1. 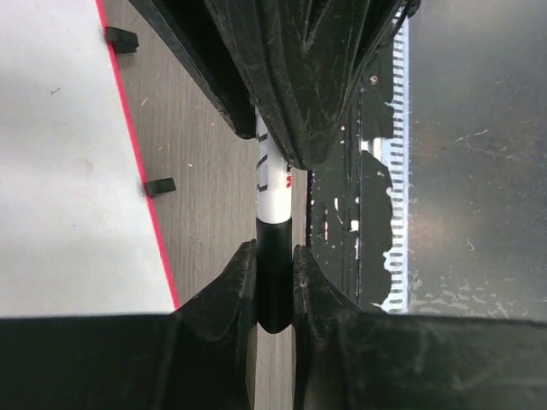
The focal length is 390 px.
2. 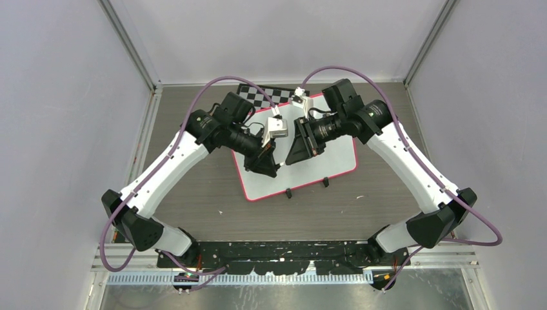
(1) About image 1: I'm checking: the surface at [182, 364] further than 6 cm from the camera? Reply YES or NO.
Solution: NO
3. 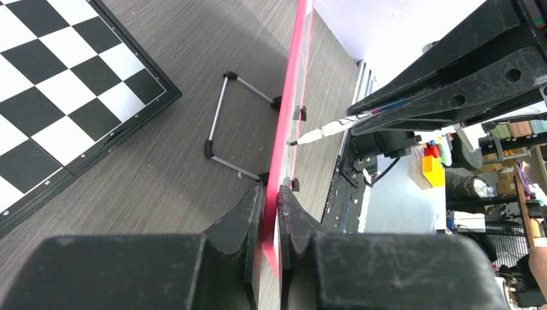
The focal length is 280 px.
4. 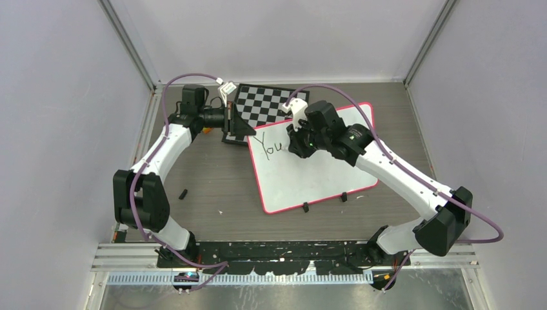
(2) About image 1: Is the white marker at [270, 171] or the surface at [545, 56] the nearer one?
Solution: the white marker at [270, 171]
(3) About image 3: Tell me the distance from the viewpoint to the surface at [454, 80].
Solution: 20.7 cm
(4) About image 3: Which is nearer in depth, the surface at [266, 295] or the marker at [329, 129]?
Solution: the marker at [329, 129]
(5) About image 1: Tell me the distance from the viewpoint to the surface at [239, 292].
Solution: 9.5 cm
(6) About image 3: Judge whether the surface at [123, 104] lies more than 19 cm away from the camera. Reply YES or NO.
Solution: YES
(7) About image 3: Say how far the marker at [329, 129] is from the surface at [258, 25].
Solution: 38.4 cm
